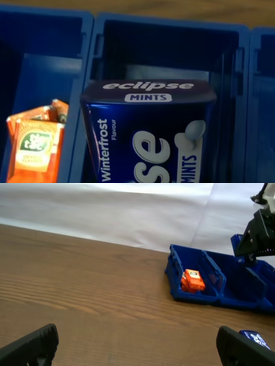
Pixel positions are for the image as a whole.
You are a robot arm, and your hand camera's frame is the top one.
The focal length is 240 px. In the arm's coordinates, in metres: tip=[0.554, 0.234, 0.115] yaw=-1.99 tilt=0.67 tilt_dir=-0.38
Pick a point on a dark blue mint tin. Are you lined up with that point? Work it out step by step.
Dark blue mint tin: pixel (150, 151)
Where the gripper would land if it went straight down: (156, 175)
Gap right in the image ≈ -0.001 m
Gap up in the image ≈ 0.012 m
Image right, in the arm's axes = (cos(yaw), sin(yaw)) = (cos(-1.99), sin(-1.99)) = (-0.407, -0.913)
Image up, in the arm's axes = (-sin(yaw), cos(yaw)) = (0.913, -0.407)
Move = gap right × image right + gap up × image up = -0.001 × (-0.407, -0.913) + 0.012 × (0.913, -0.407) = (0.011, -0.004) m
New position = tip + move = (0.554, 0.234) + (0.011, -0.004) = (0.565, 0.230) m
Distance to move = √(0.011² + (-0.004)²) = 0.012 m
Lined up (within 0.02 m)? 0.012 < 0.02, so yes
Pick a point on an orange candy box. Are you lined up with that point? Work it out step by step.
Orange candy box: pixel (31, 162)
Where the gripper would land if it went straight down: (156, 175)
Gap right in the image ≈ -0.091 m
Gap up in the image ≈ -0.002 m
Image right, in the arm's axes = (cos(yaw), sin(yaw)) = (cos(-1.99), sin(-1.99)) = (-0.407, -0.913)
Image up, in the arm's axes = (-sin(yaw), cos(yaw)) = (0.913, -0.407)
Move = gap right × image right + gap up × image up = -0.091 × (-0.407, -0.913) + (-0.002) × (0.913, -0.407) = (0.035, 0.084) m
New position = tip + move = (0.554, 0.234) + (0.035, 0.084) = (0.589, 0.318) m
Distance to move = √(0.035² + 0.084²) = 0.091 m
Lined up (within 0.02 m)? 0.091 ≥ 0.02, so no
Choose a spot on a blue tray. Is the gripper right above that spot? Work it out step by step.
Blue tray: pixel (245, 37)
Where the gripper would land if it went straight down: (156, 175)
Gap right in the image ≈ 0.052 m
Gap up in the image ≈ 0.081 m
Image right, in the arm's axes = (cos(yaw), sin(yaw)) = (cos(-1.99), sin(-1.99)) = (-0.407, -0.913)
Image up, in the arm's axes = (-sin(yaw), cos(yaw)) = (0.913, -0.407)
Move = gap right × image right + gap up × image up = 0.052 × (-0.407, -0.913) + 0.081 × (0.913, -0.407) = (0.053, -0.080) m
New position = tip + move = (0.554, 0.234) + (0.053, -0.080) = (0.607, 0.154) m
Distance to move = √(0.053² + (-0.080)²) = 0.096 m
Lined up (within 0.02 m)? 0.096 ≥ 0.02, so no
